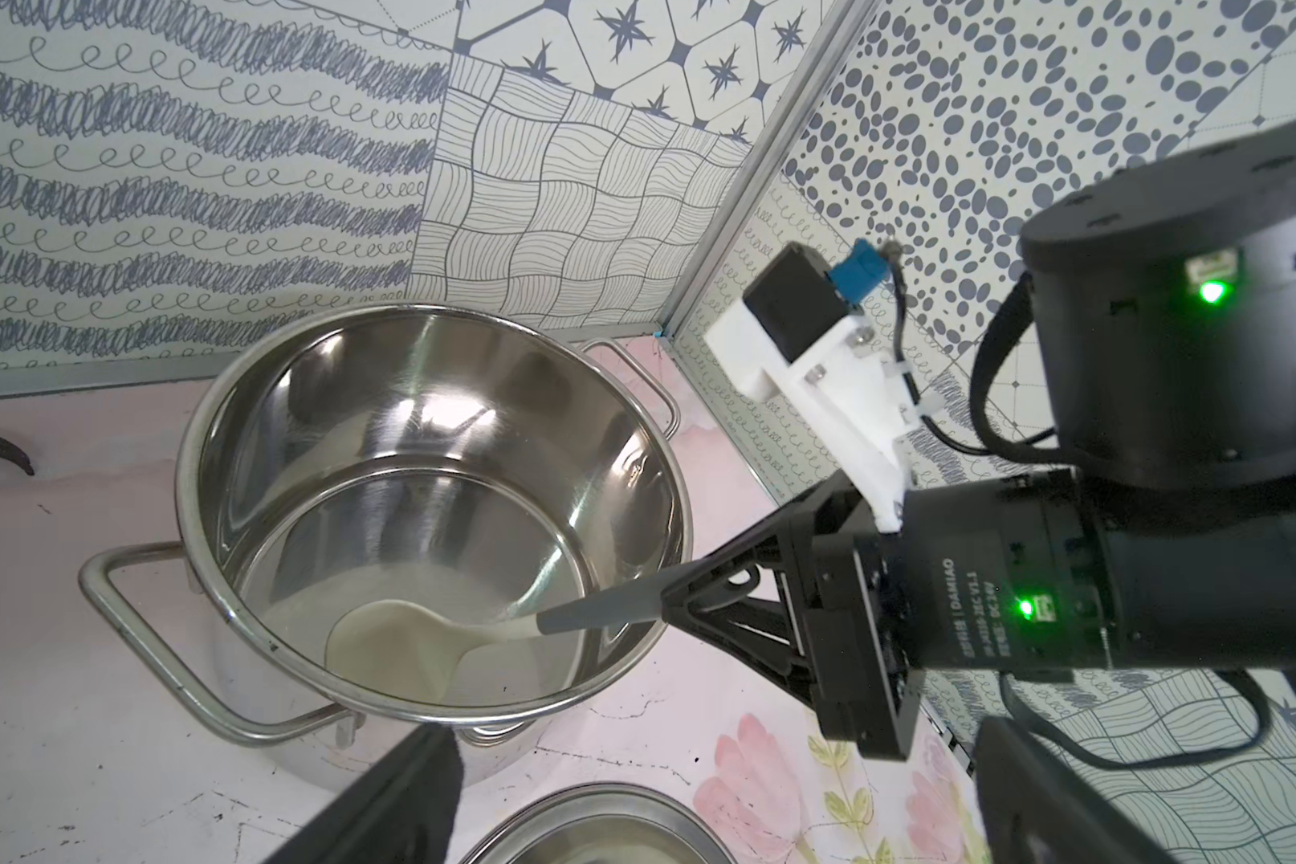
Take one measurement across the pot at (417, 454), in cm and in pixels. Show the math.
Real size ≈ 23.3 cm
Opposite edges: (237, 360), (578, 701)
Size in the image = sqrt((578 - 237)^2 + (701 - 360)^2) = 482 px
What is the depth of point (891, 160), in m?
0.611
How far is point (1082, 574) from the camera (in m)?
0.146
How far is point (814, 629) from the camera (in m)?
0.159
